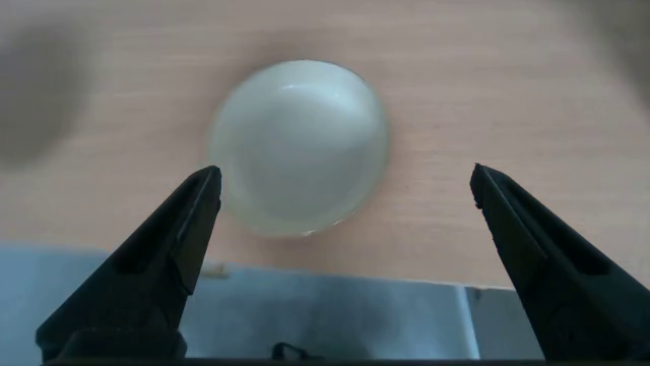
depth at the dish at (303, 145) (cm) ... 25.0
distance from camera to point (401, 205) (cm) ... 21.8
point (165, 80) depth estimate (cm) ... 30.5
point (261, 209) distance to camera (cm) ... 23.4
point (420, 133) distance to camera (cm) ... 23.7
